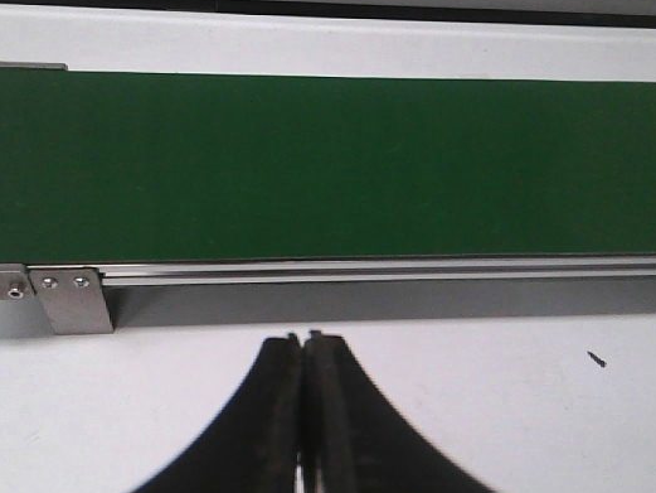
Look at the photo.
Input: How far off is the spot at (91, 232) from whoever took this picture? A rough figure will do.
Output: About 13in
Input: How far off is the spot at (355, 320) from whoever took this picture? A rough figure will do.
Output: About 16in
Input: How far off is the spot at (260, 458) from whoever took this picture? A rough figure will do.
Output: About 3in
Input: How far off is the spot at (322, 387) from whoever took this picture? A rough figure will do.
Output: About 4in
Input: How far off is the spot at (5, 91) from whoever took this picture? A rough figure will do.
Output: About 15in
